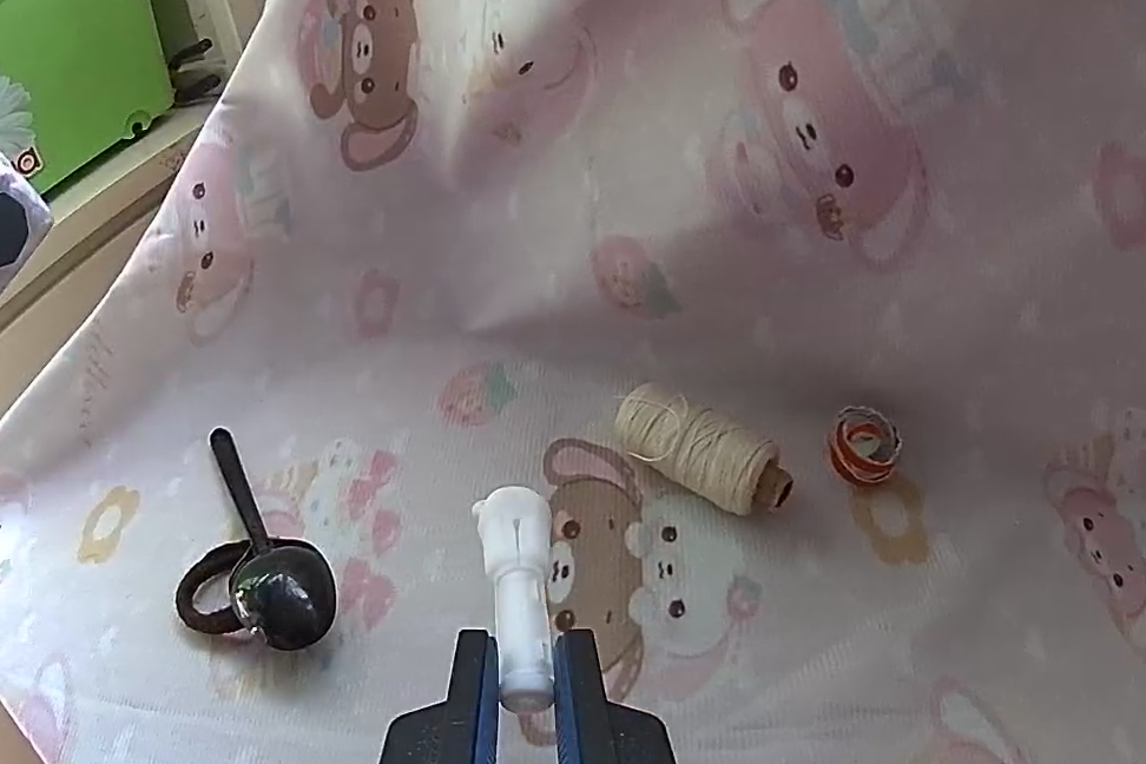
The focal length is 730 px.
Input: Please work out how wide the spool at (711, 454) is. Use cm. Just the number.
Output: 2.4
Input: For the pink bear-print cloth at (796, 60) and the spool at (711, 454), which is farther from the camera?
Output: spool
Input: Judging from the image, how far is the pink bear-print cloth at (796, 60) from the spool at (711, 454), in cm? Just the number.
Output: 10.7
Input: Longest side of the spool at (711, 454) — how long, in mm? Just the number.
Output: 55
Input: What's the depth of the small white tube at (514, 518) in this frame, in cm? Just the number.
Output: 14.4
